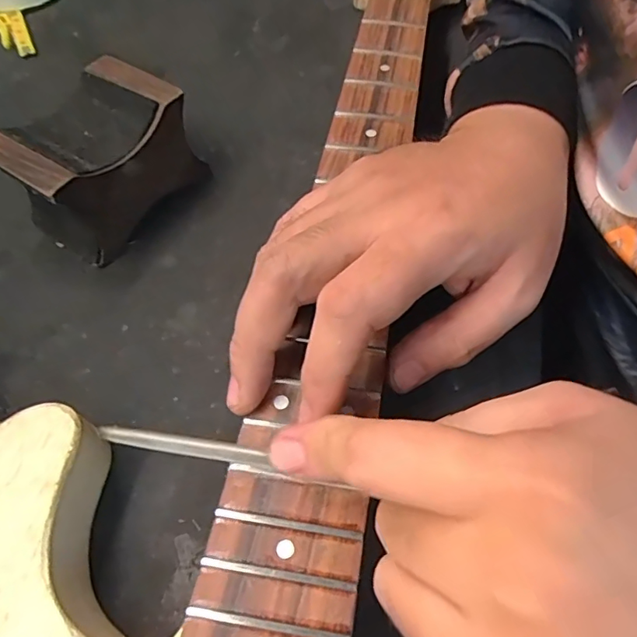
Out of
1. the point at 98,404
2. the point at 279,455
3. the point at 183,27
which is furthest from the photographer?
the point at 183,27

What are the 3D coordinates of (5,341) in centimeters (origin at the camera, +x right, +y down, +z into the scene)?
(-16.4, 1.2, 27.9)

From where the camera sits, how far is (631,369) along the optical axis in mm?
277

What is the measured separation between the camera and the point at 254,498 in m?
0.188

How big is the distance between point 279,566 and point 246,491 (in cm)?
2.9

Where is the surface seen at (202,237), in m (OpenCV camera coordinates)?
(-0.068, -0.047, 0.308)

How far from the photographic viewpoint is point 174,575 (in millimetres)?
215

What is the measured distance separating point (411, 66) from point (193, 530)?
0.289 metres

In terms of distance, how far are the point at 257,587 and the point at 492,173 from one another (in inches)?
7.11

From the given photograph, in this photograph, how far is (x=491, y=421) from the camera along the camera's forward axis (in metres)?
0.156

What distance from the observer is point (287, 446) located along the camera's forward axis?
17.4 centimetres

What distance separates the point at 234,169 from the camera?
33.8 cm

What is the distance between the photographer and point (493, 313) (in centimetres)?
20.8

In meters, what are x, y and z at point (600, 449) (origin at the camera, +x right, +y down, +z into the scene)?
(0.069, 0.032, 0.122)

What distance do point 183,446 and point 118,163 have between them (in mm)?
163

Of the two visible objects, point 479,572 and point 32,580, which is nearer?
point 479,572

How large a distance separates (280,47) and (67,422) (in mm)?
326

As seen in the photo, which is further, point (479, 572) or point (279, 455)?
point (279, 455)

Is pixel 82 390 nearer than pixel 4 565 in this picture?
No

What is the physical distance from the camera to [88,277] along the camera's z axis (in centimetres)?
30.1

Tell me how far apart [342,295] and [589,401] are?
8.4cm

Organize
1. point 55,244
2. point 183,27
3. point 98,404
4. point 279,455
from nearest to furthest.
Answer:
point 279,455
point 98,404
point 55,244
point 183,27

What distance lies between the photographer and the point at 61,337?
0.279m
